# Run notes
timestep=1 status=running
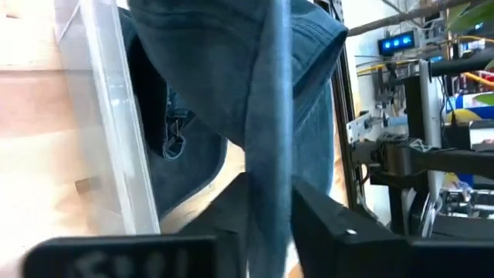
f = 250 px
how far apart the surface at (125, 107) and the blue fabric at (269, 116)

95 millimeters

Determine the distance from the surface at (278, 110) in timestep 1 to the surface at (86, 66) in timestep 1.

192 millimeters

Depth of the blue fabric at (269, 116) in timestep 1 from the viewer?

92 millimeters

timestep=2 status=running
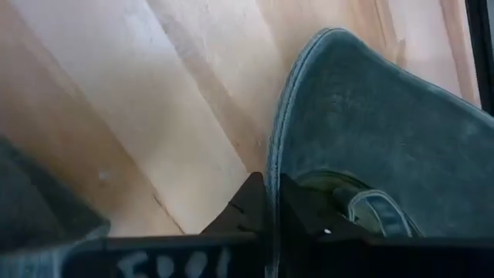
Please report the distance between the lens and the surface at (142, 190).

121 millimeters

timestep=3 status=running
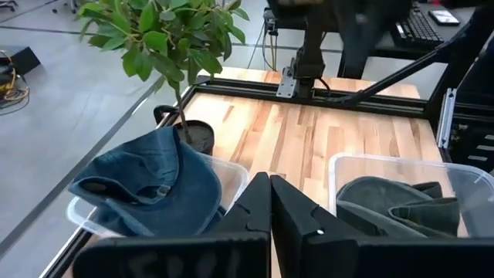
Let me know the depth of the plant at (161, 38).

316 millimeters

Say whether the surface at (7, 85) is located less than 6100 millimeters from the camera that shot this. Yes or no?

yes

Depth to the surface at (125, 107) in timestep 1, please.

144 millimeters

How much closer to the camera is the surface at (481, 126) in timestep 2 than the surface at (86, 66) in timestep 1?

35 millimeters

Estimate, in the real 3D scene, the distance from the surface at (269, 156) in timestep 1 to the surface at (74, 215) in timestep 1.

203 millimeters

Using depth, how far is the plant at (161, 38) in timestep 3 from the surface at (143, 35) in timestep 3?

37 millimeters

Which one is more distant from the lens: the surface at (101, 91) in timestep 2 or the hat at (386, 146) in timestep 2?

the hat at (386, 146) in timestep 2

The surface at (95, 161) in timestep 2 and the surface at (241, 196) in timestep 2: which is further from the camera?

the surface at (95, 161) in timestep 2

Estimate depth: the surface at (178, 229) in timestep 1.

286 millimeters

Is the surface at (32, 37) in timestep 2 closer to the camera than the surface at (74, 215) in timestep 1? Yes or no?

yes

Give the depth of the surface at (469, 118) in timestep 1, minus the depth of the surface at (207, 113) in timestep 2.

814 millimeters

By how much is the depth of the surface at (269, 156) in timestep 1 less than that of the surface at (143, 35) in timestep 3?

240 millimeters

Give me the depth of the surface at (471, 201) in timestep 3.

432 millimeters

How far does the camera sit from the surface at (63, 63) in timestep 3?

2904 millimeters

